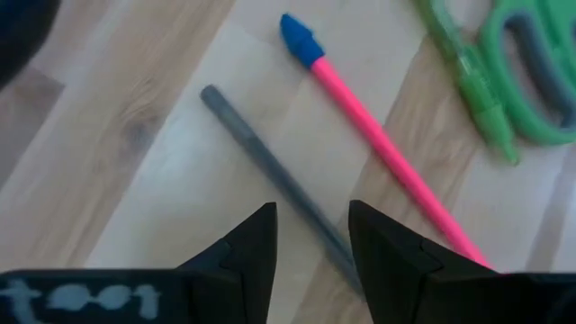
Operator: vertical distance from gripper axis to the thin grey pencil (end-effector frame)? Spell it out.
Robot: Down two centimetres
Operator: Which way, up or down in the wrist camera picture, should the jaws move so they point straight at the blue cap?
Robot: Up
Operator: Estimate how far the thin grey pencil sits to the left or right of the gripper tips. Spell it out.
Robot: Right one centimetre
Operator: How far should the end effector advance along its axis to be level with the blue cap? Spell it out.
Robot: Four centimetres
